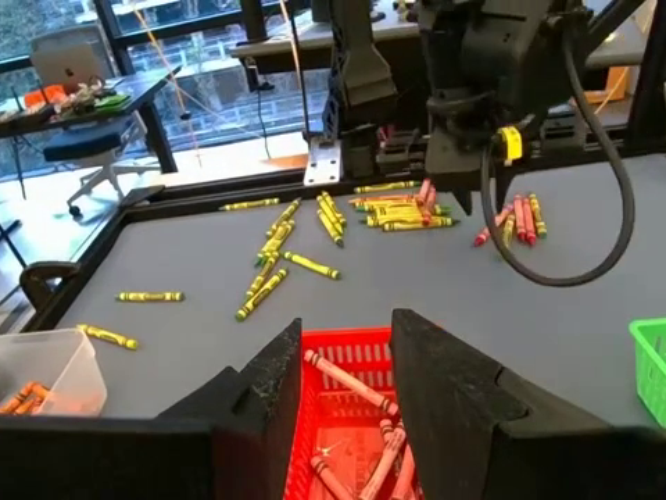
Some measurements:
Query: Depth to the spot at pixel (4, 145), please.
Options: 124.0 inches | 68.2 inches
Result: 124.0 inches
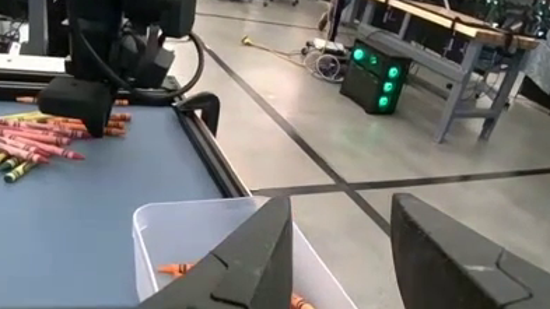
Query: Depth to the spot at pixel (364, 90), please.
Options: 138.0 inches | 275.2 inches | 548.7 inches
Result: 138.0 inches
